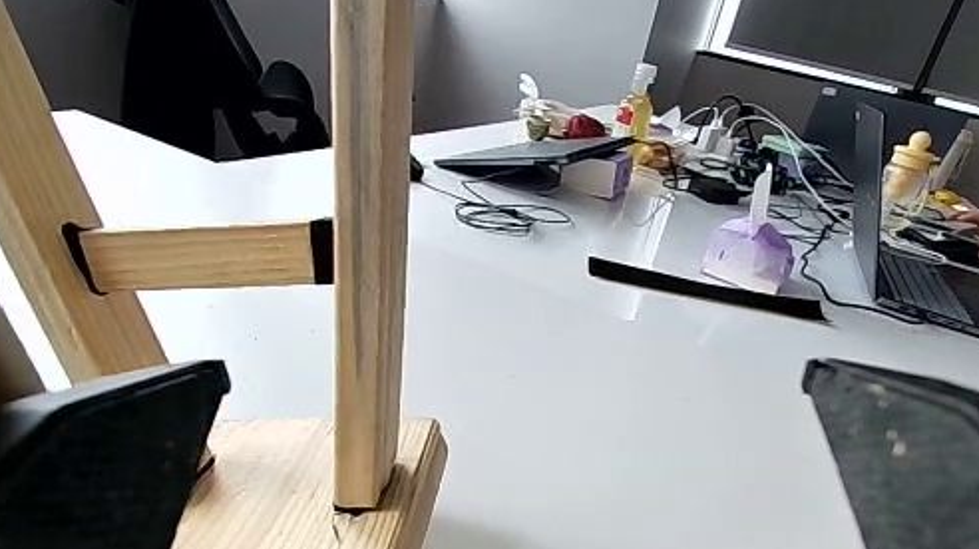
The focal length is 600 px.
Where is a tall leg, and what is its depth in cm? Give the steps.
Position in the image: (373, 289)
Endpoints: (338, 209), (407, 210)
Size in the image = sqrt((407 - 338)^2 + (210 - 209)^2) = 69 px
Real size: about 1.7 cm
Depth = focal length * real size / size in the image = 600 * 1.7 / 69 = 14.8 cm
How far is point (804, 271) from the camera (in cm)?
80.2
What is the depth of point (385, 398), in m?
0.180
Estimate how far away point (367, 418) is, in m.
0.178
